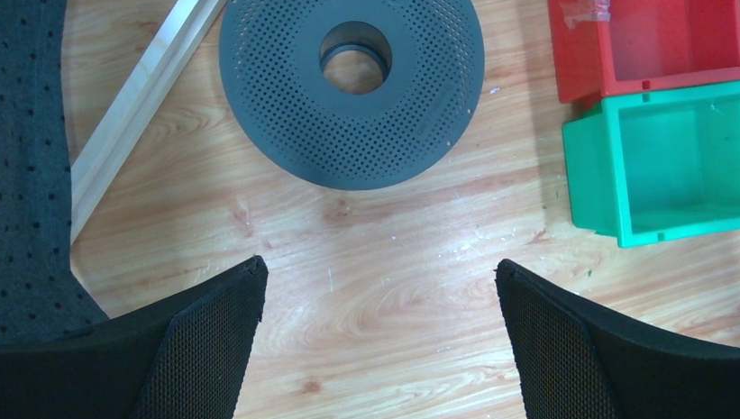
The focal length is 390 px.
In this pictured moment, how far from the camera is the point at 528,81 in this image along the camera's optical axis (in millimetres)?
372

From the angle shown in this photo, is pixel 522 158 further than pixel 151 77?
Yes

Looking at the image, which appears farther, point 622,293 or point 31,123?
point 622,293

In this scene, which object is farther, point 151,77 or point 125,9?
point 125,9

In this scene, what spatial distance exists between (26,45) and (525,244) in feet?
1.431

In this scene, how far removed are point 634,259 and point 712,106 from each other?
165 mm

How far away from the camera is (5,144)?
248 mm

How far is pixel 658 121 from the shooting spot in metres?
0.381

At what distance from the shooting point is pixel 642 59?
1.235 feet

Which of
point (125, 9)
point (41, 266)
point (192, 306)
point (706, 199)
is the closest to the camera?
point (192, 306)

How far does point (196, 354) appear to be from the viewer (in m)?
0.095

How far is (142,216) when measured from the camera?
1.154ft

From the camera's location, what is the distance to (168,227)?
0.354 metres

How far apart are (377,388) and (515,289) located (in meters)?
0.293

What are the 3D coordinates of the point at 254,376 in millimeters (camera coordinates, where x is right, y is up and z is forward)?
(-108, -157, 365)

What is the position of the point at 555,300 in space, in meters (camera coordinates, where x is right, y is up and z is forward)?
(0.047, -0.023, 0.097)

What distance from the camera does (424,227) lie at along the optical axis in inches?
14.60

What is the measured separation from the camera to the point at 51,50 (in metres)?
0.301

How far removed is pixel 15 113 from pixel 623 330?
0.360 metres

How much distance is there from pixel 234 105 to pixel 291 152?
5.3 centimetres

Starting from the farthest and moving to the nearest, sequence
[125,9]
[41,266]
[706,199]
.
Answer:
[706,199] → [125,9] → [41,266]

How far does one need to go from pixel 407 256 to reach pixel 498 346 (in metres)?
0.130

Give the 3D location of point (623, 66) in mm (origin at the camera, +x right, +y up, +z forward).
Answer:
(251, 142, 375)
